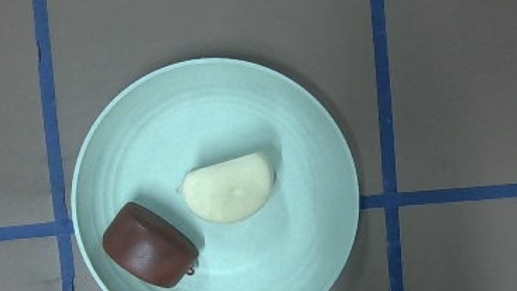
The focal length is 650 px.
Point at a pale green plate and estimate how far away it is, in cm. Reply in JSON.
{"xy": [197, 113], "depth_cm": 47.4}
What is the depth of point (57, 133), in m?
0.478
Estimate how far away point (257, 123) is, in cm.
47.5
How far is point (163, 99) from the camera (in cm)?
46.8
